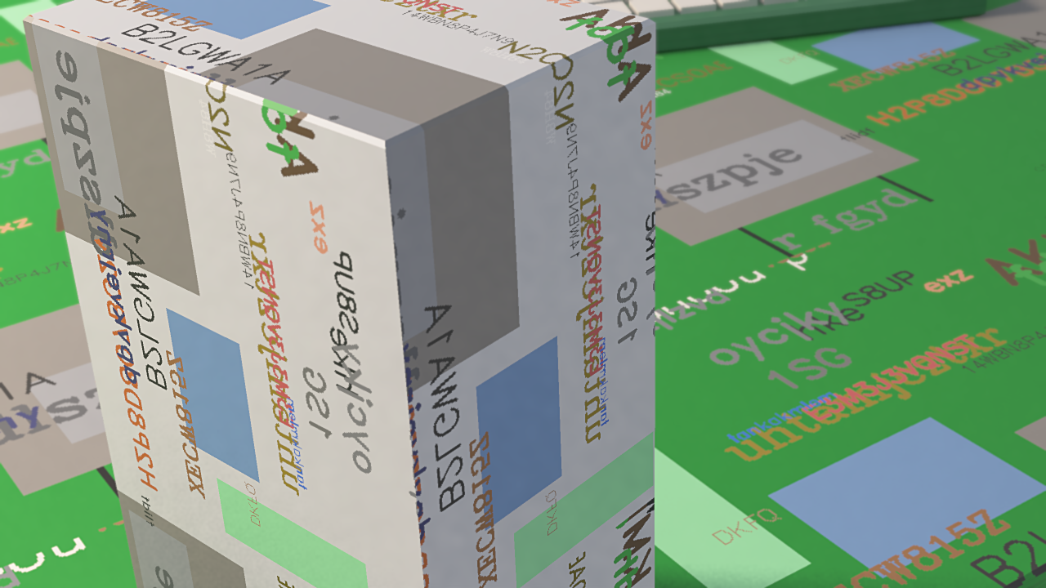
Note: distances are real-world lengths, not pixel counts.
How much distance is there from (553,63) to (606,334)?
0.057 meters

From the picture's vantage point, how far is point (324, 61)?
0.261m

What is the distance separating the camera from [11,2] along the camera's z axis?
2.601 feet

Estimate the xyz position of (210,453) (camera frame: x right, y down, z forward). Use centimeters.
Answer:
(-5.9, 3.0, 30.5)

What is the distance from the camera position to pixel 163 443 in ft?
1.036

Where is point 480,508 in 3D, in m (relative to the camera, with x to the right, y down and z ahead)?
(-0.007, 0.037, 0.278)

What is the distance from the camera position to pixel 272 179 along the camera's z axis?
10.02 inches

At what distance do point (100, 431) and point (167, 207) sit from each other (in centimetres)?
19.7

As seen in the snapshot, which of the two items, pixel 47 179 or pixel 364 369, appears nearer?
pixel 364 369

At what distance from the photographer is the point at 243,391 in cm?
28.7

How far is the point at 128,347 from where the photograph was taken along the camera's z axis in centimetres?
31.0

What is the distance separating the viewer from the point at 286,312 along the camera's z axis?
0.877 ft

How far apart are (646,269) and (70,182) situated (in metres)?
0.108

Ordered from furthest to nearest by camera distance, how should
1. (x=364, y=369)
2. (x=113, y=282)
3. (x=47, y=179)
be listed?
(x=47, y=179)
(x=113, y=282)
(x=364, y=369)

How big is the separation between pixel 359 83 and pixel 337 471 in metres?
0.068

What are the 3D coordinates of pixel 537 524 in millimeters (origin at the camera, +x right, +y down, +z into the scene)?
(3, 42, 293)

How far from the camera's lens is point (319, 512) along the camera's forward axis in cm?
28.6

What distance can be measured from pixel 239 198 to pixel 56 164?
0.181ft

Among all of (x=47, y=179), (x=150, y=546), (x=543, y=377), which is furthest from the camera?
(x=47, y=179)

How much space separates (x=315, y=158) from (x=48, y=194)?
382mm

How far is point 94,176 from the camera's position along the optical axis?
0.958 ft
